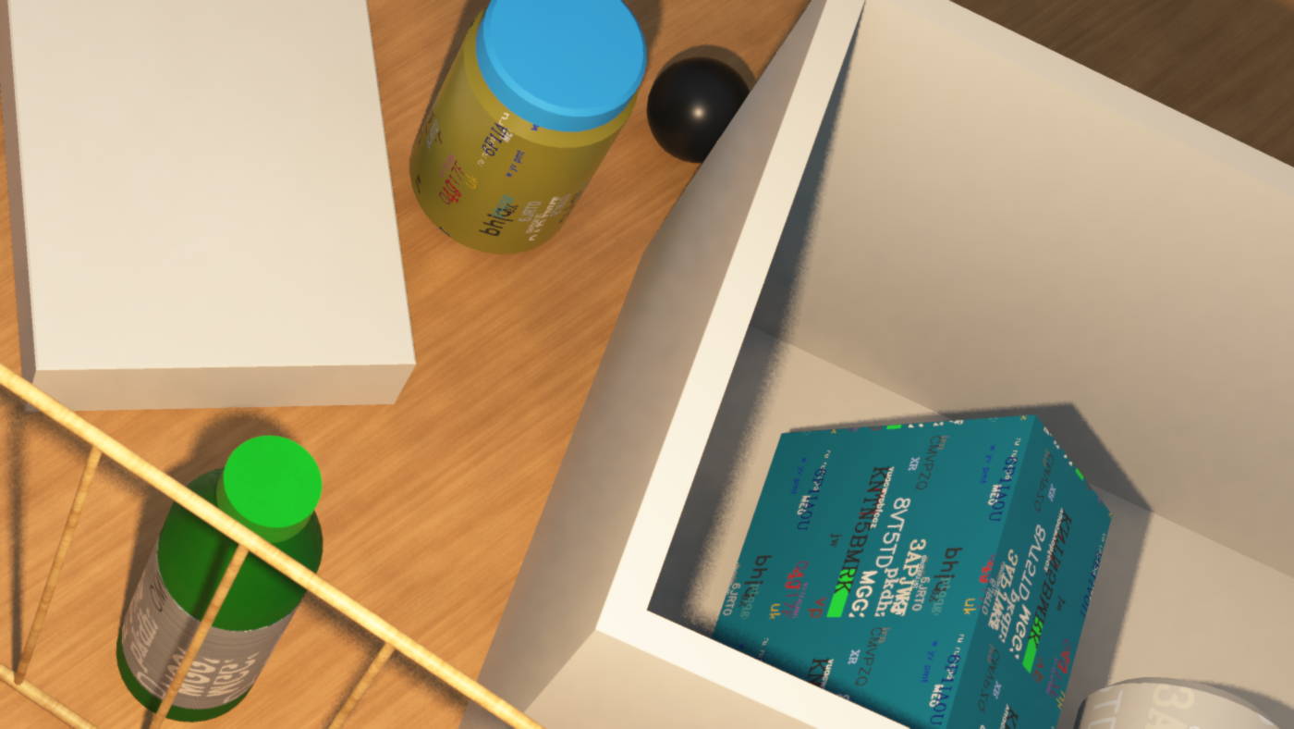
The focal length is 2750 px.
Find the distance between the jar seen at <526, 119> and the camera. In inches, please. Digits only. 38.7
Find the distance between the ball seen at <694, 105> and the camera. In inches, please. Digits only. 42.6
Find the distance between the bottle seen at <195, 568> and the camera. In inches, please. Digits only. 33.5
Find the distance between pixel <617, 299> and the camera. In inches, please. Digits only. 42.5
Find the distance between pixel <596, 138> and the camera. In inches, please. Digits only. 39.2
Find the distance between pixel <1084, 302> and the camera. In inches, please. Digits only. 39.6
